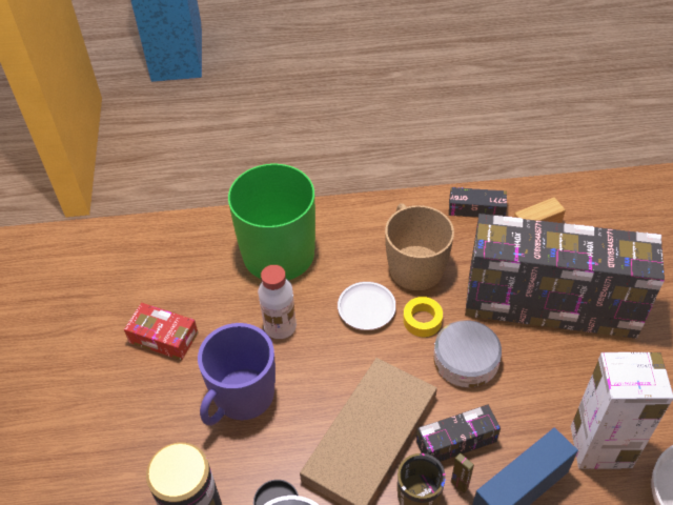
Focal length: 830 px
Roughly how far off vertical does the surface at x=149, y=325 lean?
around 90°
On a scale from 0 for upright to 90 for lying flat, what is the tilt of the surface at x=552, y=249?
around 90°
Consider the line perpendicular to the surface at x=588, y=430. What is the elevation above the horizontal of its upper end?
around 0°
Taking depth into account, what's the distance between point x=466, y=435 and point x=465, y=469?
around 6 centimetres
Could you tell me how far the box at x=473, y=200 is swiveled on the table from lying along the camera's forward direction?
around 82°
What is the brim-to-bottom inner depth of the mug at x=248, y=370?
around 9 centimetres
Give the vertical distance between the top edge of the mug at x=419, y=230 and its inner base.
around 8 centimetres
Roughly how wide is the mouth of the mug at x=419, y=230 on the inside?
around 9 centimetres
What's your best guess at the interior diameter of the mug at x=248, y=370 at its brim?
around 8 centimetres
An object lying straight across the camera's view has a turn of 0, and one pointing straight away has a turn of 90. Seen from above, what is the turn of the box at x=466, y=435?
around 19°
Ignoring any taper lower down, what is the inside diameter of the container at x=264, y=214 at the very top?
around 11 centimetres
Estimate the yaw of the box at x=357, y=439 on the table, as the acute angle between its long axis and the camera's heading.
around 33°
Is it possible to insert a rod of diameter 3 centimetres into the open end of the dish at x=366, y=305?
yes
